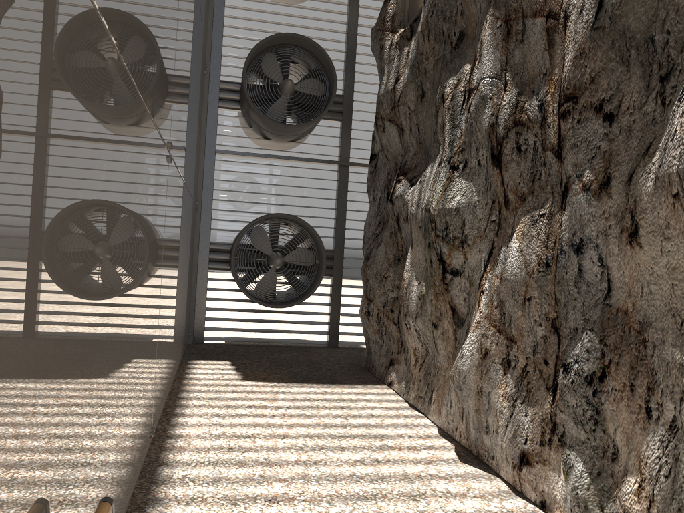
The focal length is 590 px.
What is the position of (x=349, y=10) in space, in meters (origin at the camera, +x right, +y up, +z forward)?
(0.15, 4.80, 11.56)

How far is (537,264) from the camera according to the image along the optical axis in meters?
4.54

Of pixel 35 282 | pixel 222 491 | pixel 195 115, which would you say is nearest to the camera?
pixel 35 282

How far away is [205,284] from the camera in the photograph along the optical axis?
435 inches

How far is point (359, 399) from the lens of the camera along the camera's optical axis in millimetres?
7340

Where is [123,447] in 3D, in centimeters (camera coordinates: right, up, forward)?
(-123, -107, 333)

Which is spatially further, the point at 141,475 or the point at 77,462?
the point at 141,475

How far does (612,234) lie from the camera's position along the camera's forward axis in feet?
12.1

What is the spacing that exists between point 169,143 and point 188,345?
6.56 metres

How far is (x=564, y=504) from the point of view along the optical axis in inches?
157

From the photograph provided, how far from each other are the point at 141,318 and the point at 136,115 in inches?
54.1

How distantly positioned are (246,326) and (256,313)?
31cm

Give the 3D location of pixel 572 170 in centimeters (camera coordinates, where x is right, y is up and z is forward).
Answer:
(160, 59, 411)

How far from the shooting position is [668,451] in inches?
126

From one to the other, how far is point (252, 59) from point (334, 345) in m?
5.47

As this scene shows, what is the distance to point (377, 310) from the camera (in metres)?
8.62

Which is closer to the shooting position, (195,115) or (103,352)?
(103,352)

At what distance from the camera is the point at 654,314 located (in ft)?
11.2

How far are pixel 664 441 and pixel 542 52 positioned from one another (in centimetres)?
303

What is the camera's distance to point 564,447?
414 cm

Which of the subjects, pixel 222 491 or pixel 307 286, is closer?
pixel 222 491

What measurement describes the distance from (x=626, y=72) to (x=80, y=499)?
12.3ft

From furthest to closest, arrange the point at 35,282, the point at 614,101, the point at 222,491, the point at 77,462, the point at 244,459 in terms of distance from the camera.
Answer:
the point at 244,459 → the point at 222,491 → the point at 614,101 → the point at 77,462 → the point at 35,282
